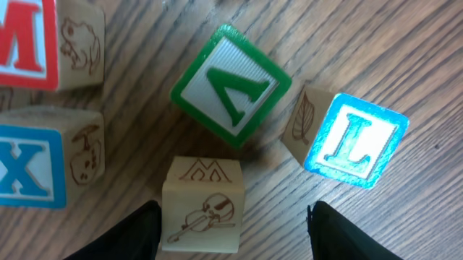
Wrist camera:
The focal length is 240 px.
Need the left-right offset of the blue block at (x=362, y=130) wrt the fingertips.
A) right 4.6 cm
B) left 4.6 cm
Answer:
A
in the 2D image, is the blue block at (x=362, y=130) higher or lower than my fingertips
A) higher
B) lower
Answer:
A
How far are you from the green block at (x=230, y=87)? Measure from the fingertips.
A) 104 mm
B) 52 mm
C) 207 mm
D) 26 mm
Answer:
B
